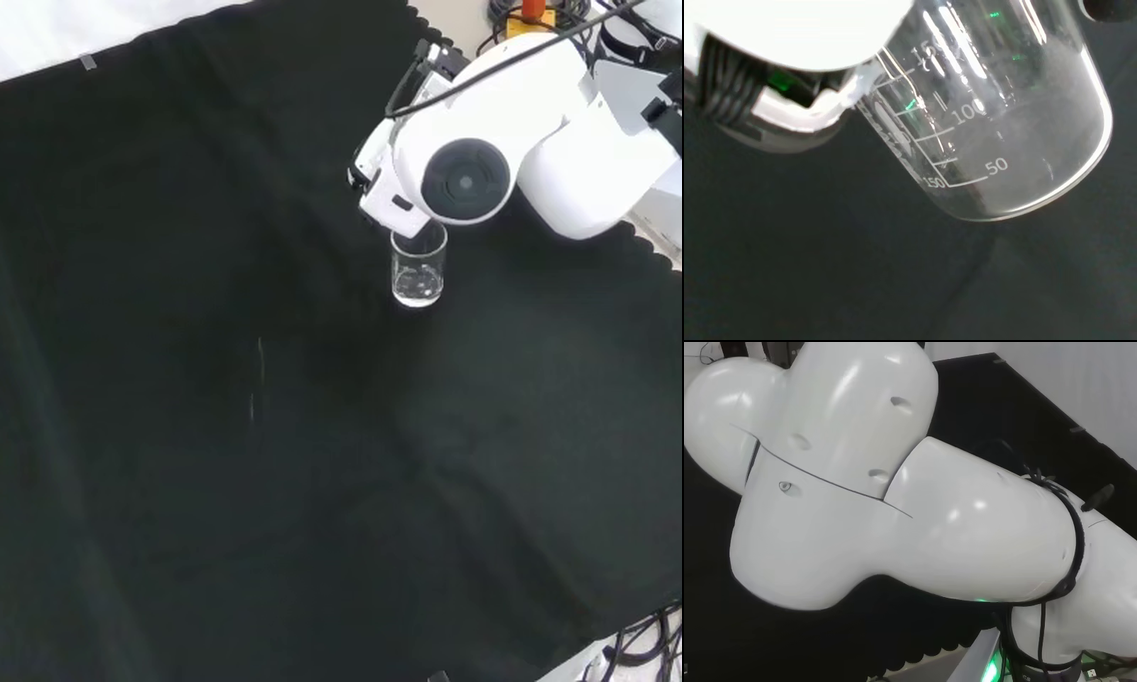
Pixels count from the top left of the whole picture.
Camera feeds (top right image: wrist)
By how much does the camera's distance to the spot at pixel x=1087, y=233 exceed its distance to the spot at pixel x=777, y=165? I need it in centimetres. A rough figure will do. 15
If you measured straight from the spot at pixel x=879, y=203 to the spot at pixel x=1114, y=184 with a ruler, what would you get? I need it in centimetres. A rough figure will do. 24
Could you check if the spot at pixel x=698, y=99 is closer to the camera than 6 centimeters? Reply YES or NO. NO.
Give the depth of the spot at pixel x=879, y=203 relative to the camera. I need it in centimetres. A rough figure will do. 28
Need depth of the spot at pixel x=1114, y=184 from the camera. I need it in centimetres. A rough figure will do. 40
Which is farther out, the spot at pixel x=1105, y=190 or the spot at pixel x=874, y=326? spot at pixel x=1105, y=190
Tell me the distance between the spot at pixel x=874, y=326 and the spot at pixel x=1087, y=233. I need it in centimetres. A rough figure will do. 22
